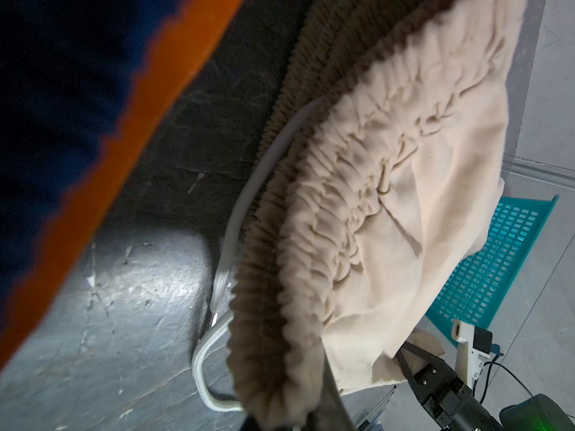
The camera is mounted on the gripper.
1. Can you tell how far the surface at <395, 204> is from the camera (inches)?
That's 4.3 in.
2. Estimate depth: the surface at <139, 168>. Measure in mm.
The surface at <139, 168> sits about 76 mm away.
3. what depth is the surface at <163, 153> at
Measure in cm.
It's 7.8 cm away.
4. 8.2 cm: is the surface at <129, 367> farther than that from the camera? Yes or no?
Yes.
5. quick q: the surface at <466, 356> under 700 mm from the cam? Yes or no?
Yes.
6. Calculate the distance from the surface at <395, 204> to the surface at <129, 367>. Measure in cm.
I'd say 13.0 cm.
